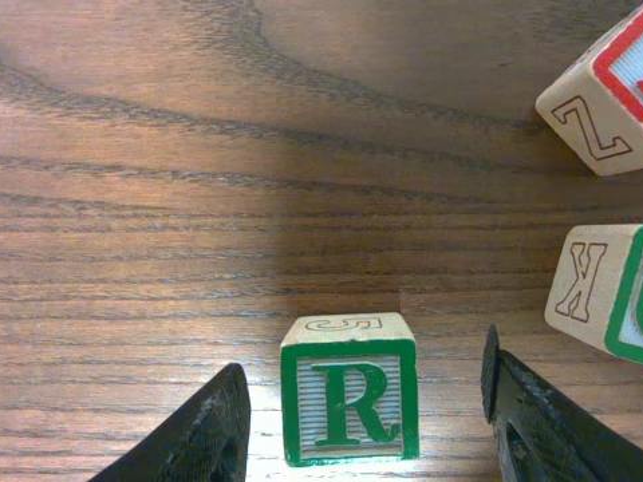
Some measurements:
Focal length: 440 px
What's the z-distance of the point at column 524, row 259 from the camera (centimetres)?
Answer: About 12.2cm from the camera.
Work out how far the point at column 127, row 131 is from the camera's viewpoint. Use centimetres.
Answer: The point at column 127, row 131 sits about 12.9cm away.
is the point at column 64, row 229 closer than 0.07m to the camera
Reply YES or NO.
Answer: NO
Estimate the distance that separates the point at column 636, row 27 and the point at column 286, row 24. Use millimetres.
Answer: Around 89mm.
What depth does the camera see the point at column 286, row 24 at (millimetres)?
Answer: Maybe 126mm.
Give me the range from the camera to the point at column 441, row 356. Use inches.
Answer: It's about 4.9in away.
